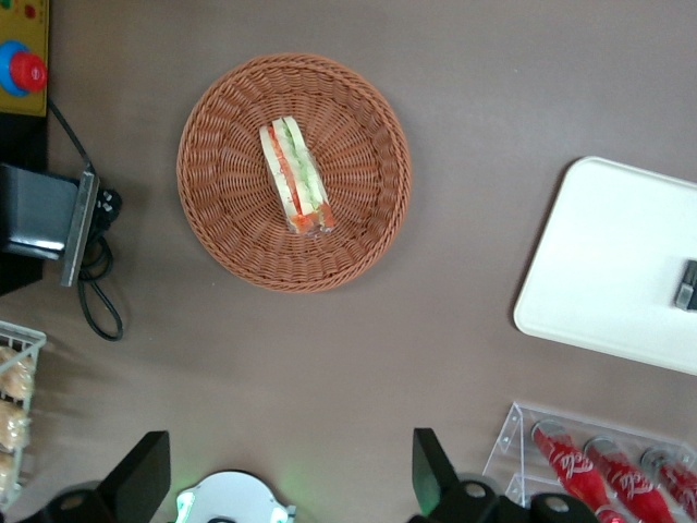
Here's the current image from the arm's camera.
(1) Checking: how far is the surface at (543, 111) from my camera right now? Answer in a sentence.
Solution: The z-distance from the camera to the surface at (543, 111) is 55.6 centimetres.
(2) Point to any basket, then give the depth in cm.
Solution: (364, 165), 56.1 centimetres
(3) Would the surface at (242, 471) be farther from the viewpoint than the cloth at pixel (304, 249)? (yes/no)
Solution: The camera can't see the cloth from here.
